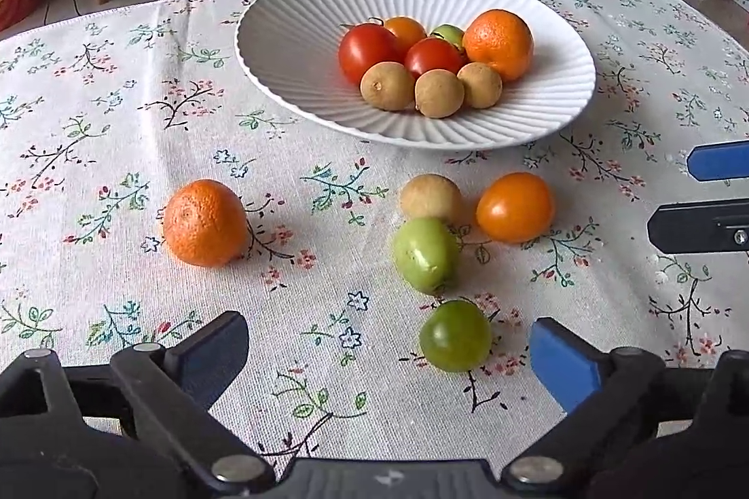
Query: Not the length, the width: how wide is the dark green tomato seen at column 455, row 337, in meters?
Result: 0.027 m
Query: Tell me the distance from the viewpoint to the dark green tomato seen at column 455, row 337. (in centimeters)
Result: 17.7 cm
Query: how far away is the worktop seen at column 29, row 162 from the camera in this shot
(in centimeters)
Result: 23.9 cm
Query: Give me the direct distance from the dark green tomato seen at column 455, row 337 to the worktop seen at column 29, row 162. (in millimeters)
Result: 250 mm
